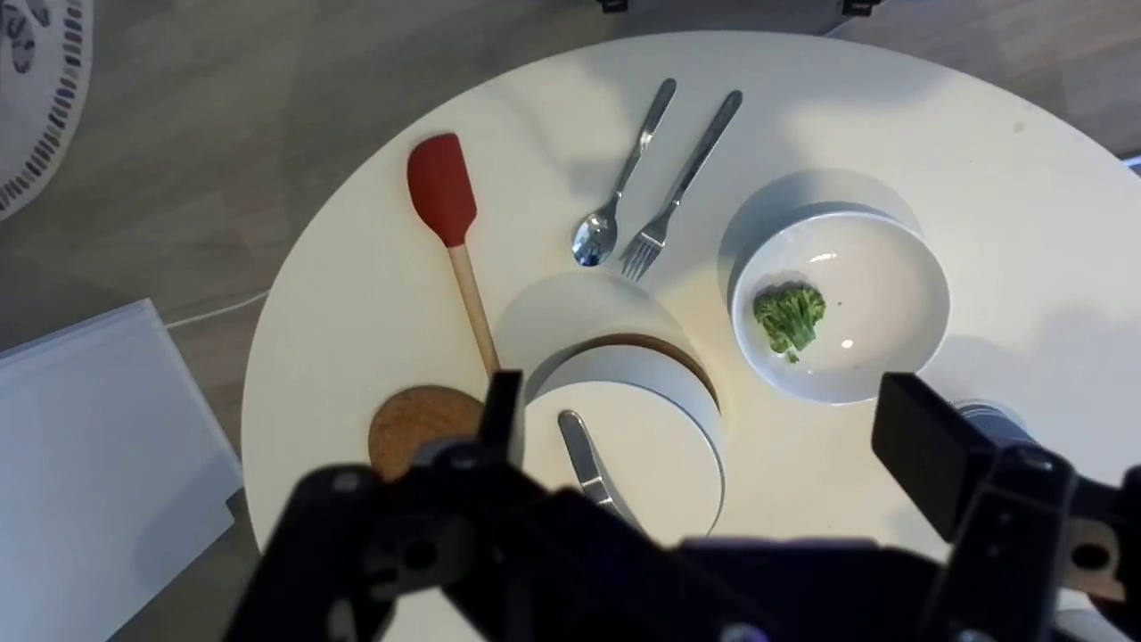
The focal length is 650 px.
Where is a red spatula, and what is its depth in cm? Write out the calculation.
Position in the image: (442, 187)
Edges: (427, 139), (488, 372)
Size in the image = sqrt((488 - 427)^2 + (372 - 139)^2) = 241 px
Actual size ≈ 24.6 cm
Depth = focal length * actual size / size in the image = 650 * 24.6 / 241 = 66.3 cm
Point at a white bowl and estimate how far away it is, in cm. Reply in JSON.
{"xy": [882, 347], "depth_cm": 60.8}
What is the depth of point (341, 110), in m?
1.403
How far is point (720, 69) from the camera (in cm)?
56.6
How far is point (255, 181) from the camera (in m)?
1.501
